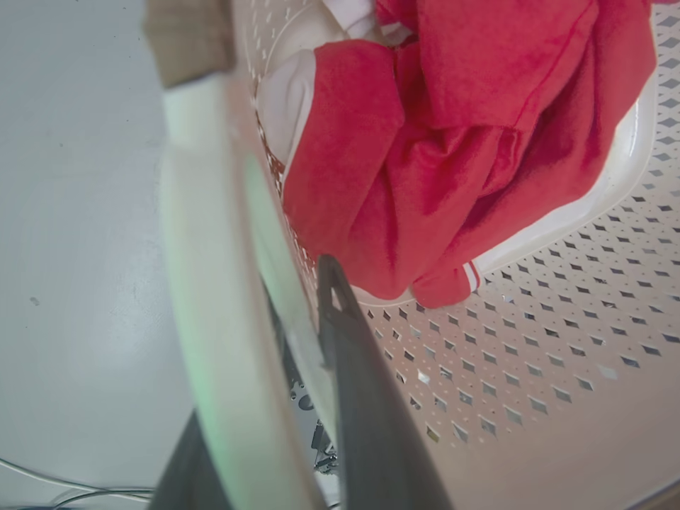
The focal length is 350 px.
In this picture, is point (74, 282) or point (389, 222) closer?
point (389, 222)

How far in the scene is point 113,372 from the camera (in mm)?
439

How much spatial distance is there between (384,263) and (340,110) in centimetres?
8.5

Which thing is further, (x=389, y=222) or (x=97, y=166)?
(x=97, y=166)

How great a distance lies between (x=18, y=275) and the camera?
38.8 centimetres

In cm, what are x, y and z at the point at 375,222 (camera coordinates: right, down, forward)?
(1.9, -1.7, 18.9)

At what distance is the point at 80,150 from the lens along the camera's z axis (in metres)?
0.368

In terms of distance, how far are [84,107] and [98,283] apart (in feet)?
0.700

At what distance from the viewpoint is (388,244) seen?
19.3cm

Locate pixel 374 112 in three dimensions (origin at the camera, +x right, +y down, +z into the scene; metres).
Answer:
(0.017, -0.072, 0.176)

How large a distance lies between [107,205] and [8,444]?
0.360m

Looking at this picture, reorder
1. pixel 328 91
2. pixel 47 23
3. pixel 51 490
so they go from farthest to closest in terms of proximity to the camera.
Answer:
1. pixel 51 490
2. pixel 47 23
3. pixel 328 91

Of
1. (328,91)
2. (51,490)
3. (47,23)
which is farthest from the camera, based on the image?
(51,490)

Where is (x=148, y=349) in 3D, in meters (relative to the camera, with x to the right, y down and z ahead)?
(-0.252, 0.125, 0.438)

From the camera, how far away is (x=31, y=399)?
418 millimetres

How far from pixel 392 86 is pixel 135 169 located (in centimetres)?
34.2

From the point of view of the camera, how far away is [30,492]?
1.388ft

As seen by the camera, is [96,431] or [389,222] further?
[96,431]

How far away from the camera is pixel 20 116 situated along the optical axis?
0.345 m

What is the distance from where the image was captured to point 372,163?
0.585ft

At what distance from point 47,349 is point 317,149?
47.5 centimetres

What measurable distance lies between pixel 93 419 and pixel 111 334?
0.408ft

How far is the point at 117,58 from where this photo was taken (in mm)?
357
